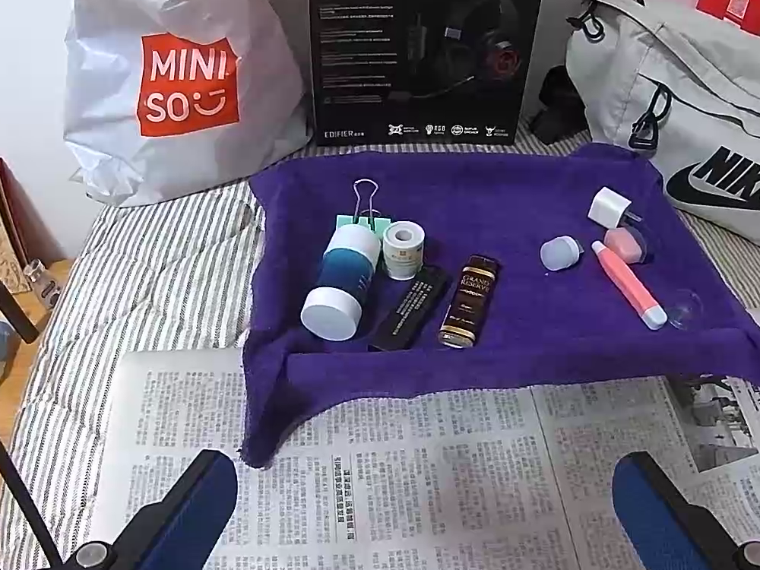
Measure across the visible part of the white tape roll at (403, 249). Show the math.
Actual span ≈ 4.2 cm
Edge pixels: (403, 220), (403, 280)
Span in pixels = 280 − 220 = 60 px
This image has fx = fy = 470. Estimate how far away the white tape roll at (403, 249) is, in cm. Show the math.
Distance = focal length × actual span / span in pixels = 470 × 4.2 / 60 = 32.9 cm
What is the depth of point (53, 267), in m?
0.579
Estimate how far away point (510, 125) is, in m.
0.453
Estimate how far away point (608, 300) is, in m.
0.329
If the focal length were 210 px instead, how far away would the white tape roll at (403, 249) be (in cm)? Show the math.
Distance = focal length × actual span / span in pixels = 210 × 4.2 / 60 = 14.7 cm
